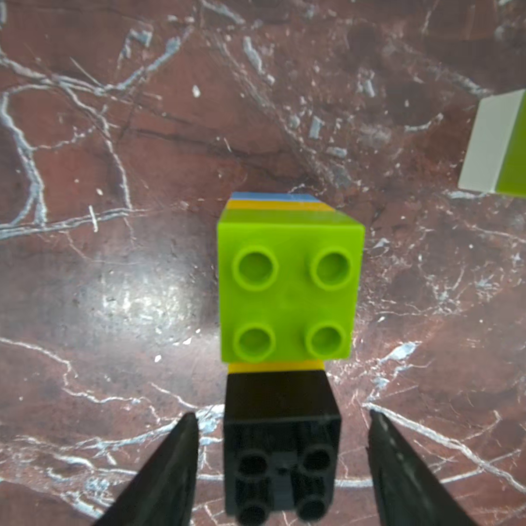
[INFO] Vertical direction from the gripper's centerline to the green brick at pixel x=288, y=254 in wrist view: up
